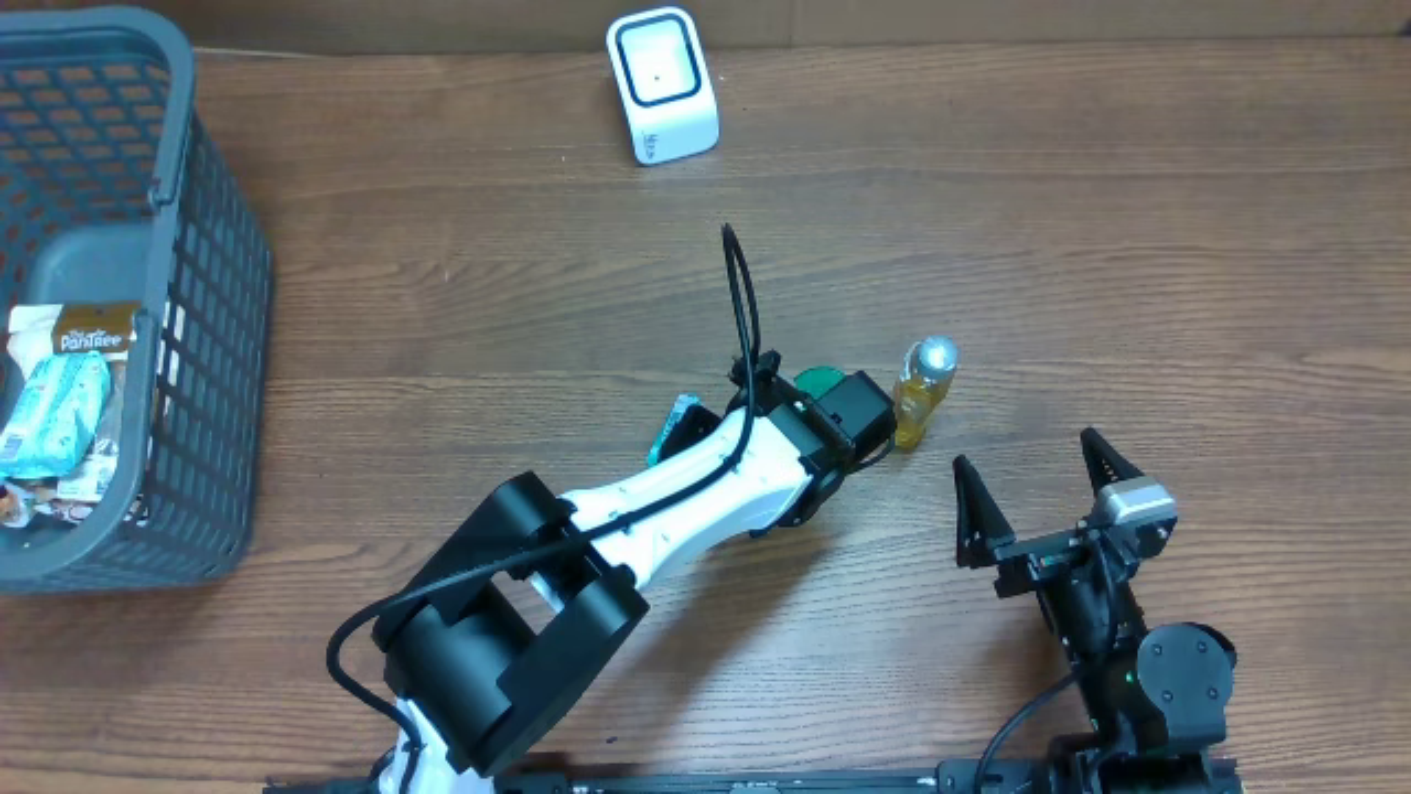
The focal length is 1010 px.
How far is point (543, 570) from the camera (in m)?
0.503
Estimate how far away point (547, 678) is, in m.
0.457
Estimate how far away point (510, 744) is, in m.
0.461
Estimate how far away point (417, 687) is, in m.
0.484
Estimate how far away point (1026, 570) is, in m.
0.676
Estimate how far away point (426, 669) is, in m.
0.478
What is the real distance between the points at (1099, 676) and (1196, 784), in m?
0.083
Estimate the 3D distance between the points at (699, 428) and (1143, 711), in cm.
36.2
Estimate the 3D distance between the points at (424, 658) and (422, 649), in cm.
0.4
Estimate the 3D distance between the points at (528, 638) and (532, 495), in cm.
7.5
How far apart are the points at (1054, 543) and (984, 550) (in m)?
0.048
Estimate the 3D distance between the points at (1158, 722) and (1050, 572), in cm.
11.7
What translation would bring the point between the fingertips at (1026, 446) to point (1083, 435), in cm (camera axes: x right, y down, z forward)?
4.6, -0.8, 0.9
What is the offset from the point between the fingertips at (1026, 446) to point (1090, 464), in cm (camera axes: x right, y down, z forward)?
5.1, 1.4, 0.9
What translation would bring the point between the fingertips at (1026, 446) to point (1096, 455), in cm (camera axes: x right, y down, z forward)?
5.4, 0.7, 0.4
